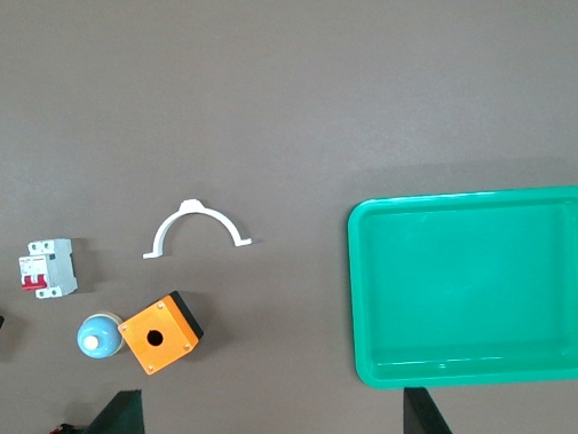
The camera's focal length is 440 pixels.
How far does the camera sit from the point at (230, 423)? 64.3 cm
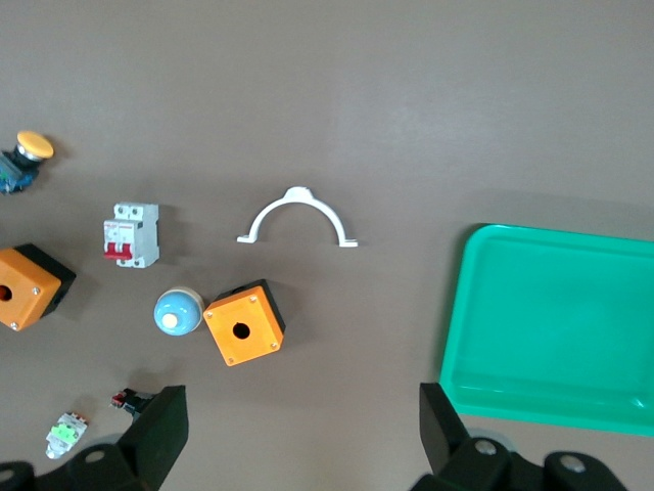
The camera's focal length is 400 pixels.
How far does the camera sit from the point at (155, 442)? 12.2 cm
